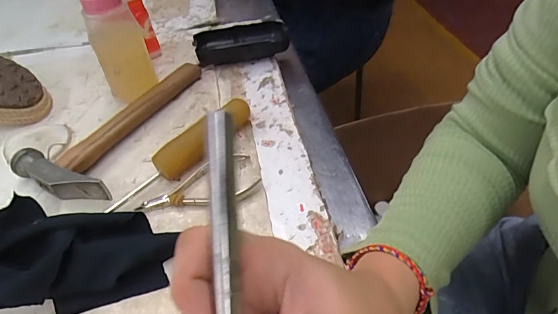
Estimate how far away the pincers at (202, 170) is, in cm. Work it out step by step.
Edge pixels: (147, 210), (260, 178)
Physical size ≈ 9.8 cm
Apparent size = √((260 − 147)² + (210 − 178)²) = 117 px
Focal length ≈ 370 px
Distance = focal length × physical size / apparent size = 370 × 9.8 / 117 = 31.0 cm
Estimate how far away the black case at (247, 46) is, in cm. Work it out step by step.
Edge pixels: (195, 52), (288, 36)
Physical size ≈ 11.5 cm
Apparent size = √((288 − 195)² + (52 − 36)²) = 94 px
Distance = focal length × physical size / apparent size = 370 × 11.5 / 94 = 45.3 cm
